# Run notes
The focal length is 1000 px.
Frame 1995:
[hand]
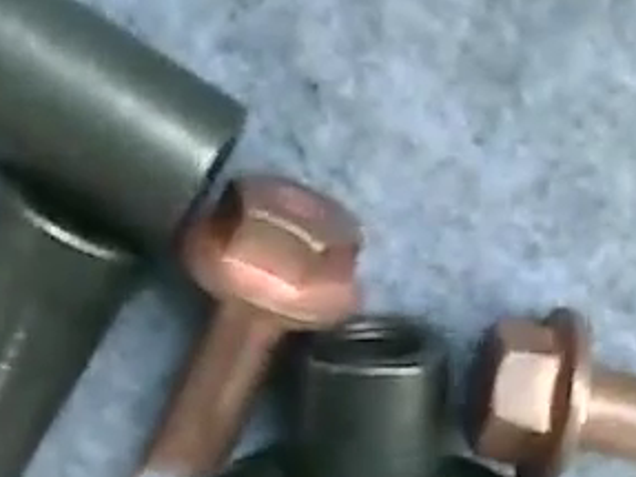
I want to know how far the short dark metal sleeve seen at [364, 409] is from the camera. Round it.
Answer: The depth is 10 centimetres.
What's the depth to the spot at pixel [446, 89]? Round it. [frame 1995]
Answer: The depth is 11 centimetres.
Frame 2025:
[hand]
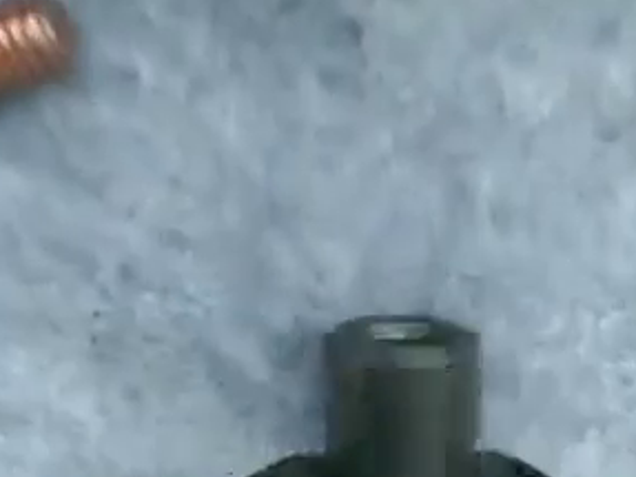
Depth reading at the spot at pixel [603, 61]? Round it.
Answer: Estimated at 10 centimetres.
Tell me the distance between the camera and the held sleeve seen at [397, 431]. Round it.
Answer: Around 11 centimetres.
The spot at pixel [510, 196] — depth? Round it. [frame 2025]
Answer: Maybe 11 centimetres.
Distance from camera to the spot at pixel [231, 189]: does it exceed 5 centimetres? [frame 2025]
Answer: yep
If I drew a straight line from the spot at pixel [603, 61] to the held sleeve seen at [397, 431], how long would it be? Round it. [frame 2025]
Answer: Around 4 centimetres, point to point.
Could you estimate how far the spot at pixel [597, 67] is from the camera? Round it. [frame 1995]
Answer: Roughly 11 centimetres.
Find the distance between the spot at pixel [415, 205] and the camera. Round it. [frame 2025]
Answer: I'd say 11 centimetres.
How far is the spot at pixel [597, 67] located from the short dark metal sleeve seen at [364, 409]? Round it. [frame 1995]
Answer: The distance is about 4 centimetres.
